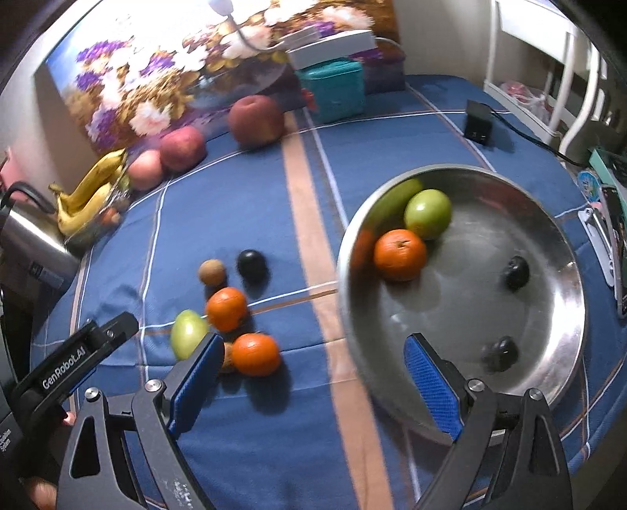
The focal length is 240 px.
From where the picture was taken, the brown fruit at [212, 272] is about eight inches away.
Measured from the camera, the farther of the green fruit at [428, 214] and the spot at [146, 302] is the spot at [146, 302].
The distance from the camera to the spot at [444, 124] is ten inches.
The estimated depth of the black adapter at [479, 126] from the camera is eight inches.
From where the picture was taken, the steel bowl at [470, 306] is about six inches away.
The spot at [191, 124] lies at roughly twelve inches from the camera.
In camera coordinates, the dark plum at [252, 265] has a depth of eight inches.
From the lens, the spot at [422, 346] is about four inches away.
